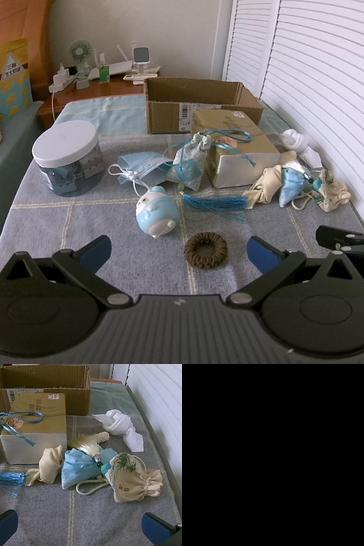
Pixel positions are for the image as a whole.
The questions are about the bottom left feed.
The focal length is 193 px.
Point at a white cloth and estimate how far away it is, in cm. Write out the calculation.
Location: (120, 426)
Edge pixels: (115, 435), (130, 417)
Size in pixels = sqrt((130 - 115)^2 + (435 - 417)^2) = 23 px
Real size ≈ 4.1 cm
Distance from the camera = focal length * real size / size in pixels = 193 * 4.1 / 23 = 34.4 cm
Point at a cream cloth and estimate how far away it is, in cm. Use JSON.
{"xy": [49, 465], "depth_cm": 25.0}
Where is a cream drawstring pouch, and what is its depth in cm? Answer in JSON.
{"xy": [132, 480], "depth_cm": 24.8}
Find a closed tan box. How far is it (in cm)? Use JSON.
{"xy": [38, 427], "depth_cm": 26.3}
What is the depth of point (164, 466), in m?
0.320
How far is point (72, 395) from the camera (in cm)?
35.8
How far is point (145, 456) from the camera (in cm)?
32.1
